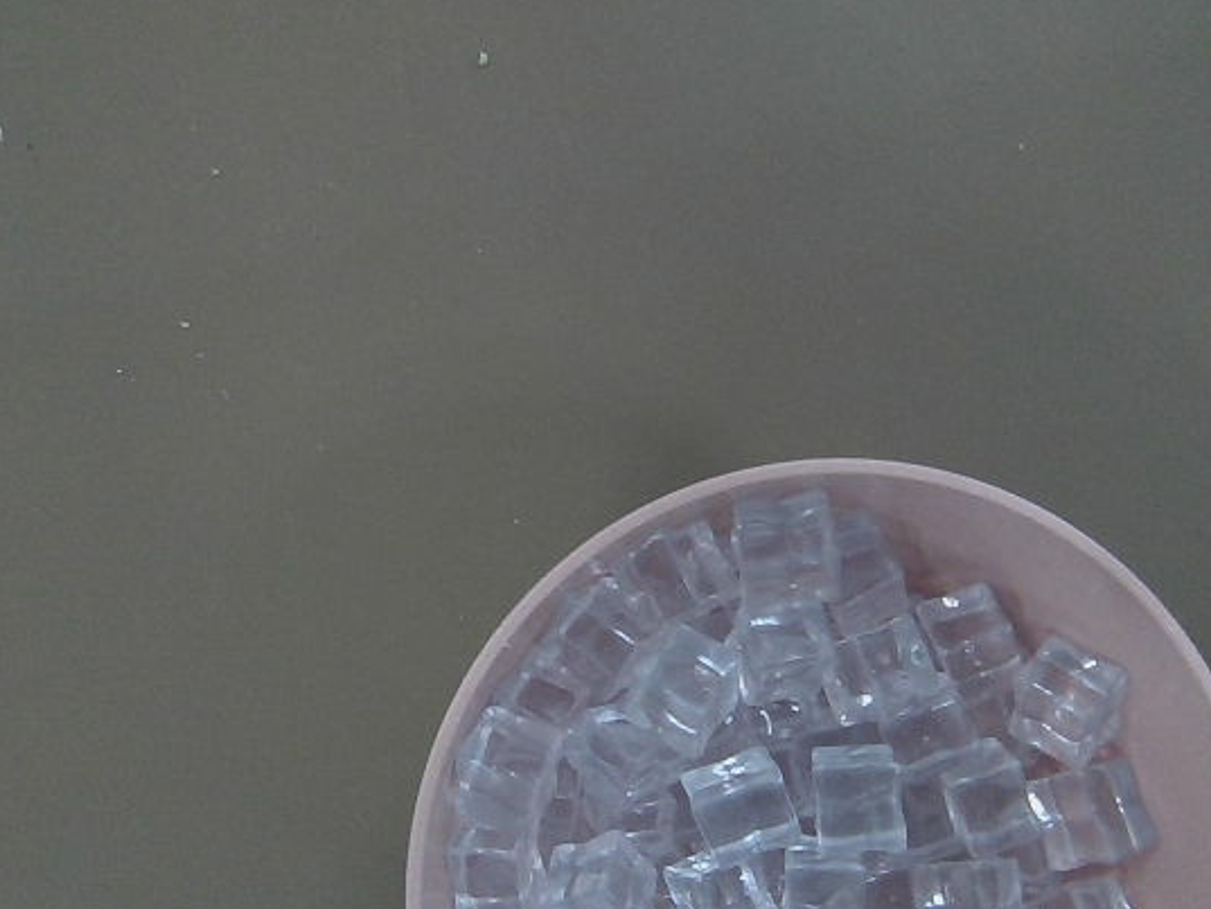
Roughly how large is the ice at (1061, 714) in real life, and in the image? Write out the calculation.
Real span ~ 2.9 cm
Edge pixels: (1043, 750), (1093, 654)
Span in pixels = sqrt((1093 - 1043)**2 + (750 - 654)**2) = 108 px
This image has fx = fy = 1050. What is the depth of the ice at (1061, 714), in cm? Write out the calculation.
Distance from the camera = focal length * real span / span in pixels = 1050 * 2.9 / 108 = 28.2 cm
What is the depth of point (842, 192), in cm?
33.8
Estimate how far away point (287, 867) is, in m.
0.328
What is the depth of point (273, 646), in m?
0.328
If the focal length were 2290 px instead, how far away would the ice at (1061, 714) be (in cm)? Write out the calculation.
Distance from the camera = focal length * real span / span in pixels = 2290 * 2.9 / 108 = 61.5 cm
